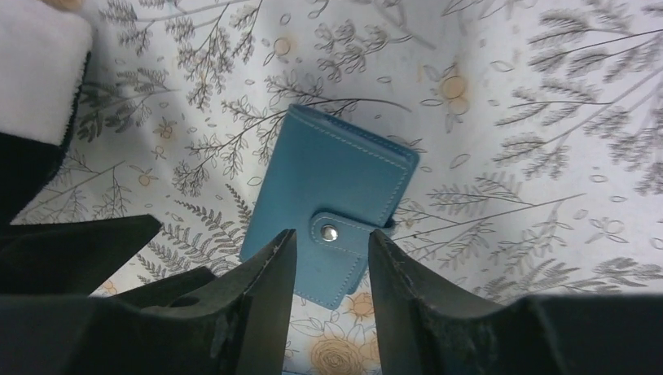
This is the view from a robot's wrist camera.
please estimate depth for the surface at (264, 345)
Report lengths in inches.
3.3 in, roughly.
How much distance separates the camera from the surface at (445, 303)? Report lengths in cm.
Maybe 7.2 cm.
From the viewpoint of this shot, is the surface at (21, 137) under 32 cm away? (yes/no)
Yes
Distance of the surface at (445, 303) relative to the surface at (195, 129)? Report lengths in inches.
That's roughly 7.6 in.
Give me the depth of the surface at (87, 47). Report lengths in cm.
Estimated at 20.0 cm.
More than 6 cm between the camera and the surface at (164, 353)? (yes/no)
No
